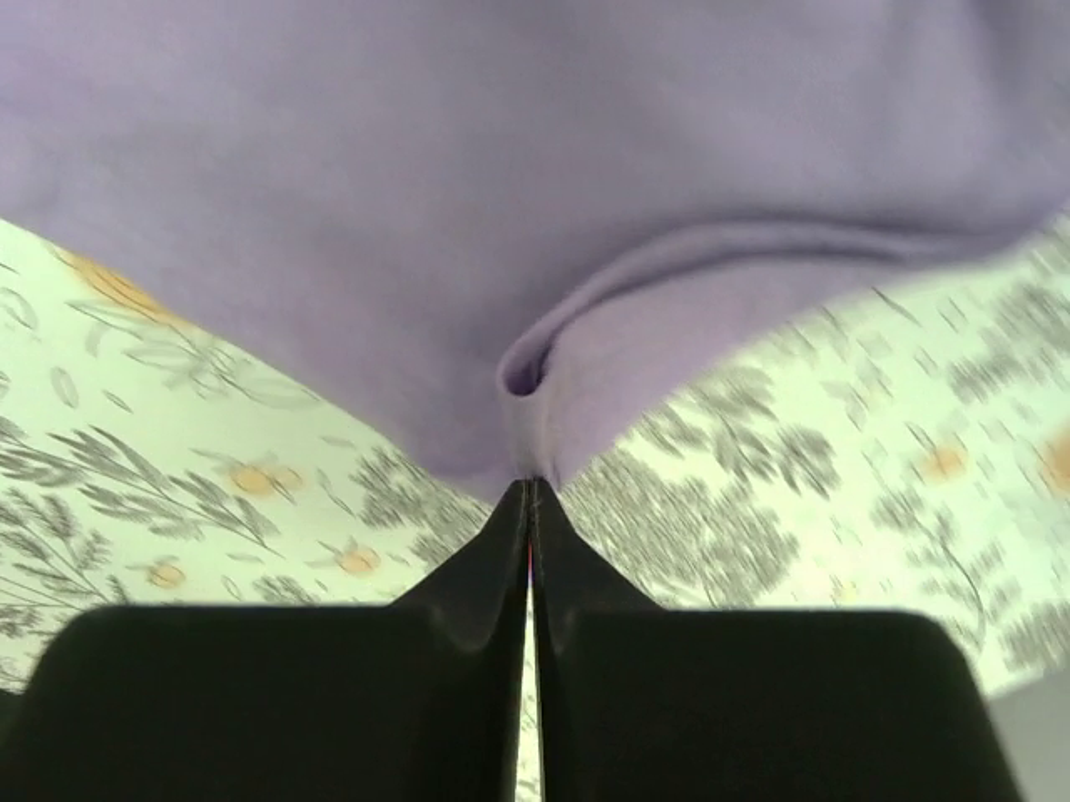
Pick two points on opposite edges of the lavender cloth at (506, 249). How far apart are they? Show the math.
True size ~ 22.1 cm
Endpoints: (74, 249), (993, 249)
Apparent size = 993 - 74 = 919 px
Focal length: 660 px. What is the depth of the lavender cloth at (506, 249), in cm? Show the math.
Distance = focal length * true size / apparent size = 660 * 22.1 / 919 = 15.9 cm
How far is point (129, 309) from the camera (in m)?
0.166
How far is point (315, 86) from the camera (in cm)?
13.5
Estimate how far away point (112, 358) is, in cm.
17.4
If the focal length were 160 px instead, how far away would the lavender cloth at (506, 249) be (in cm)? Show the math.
Distance = focal length * true size / apparent size = 160 * 22.1 / 919 = 3.8 cm
